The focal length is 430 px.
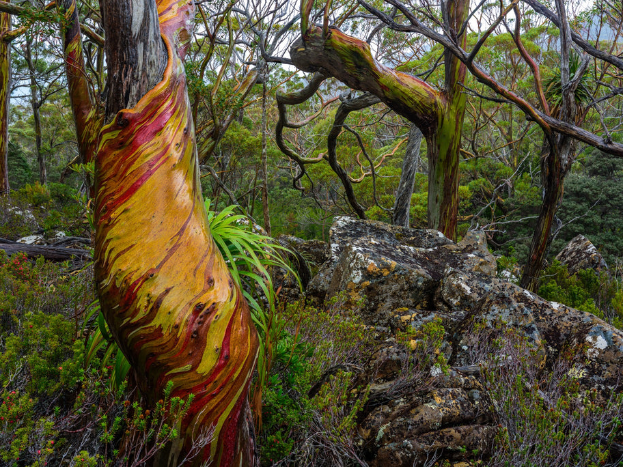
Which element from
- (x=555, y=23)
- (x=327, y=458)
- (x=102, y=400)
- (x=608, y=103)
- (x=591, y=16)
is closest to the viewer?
(x=102, y=400)

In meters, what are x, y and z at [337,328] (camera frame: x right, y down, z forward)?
(0.16, 0.59, 2.68)

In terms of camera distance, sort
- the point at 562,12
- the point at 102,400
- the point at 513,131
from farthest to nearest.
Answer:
the point at 513,131 → the point at 562,12 → the point at 102,400

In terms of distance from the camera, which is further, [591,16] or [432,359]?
[591,16]

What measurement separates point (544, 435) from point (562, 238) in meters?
9.71

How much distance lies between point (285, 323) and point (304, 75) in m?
11.5

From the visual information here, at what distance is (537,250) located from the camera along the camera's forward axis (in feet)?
16.5

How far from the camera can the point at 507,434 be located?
6.29ft

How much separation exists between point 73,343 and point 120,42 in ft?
4.77

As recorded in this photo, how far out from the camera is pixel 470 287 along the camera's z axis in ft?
11.4

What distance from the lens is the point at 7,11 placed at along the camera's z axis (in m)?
5.82

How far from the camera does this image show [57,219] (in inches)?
269

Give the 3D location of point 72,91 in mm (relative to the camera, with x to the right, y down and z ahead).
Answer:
(-2639, -1573, 4675)

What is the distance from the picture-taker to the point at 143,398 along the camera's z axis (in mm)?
1599

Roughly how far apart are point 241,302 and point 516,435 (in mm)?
1370

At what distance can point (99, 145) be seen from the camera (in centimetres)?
160

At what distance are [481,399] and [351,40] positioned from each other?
385 centimetres

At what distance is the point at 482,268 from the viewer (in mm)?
4129

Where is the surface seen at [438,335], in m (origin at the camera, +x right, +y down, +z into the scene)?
(0.76, 0.61, 2.61)

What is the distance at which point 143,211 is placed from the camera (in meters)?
1.49

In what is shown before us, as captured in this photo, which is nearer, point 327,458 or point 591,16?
point 327,458

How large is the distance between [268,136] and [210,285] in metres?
12.9
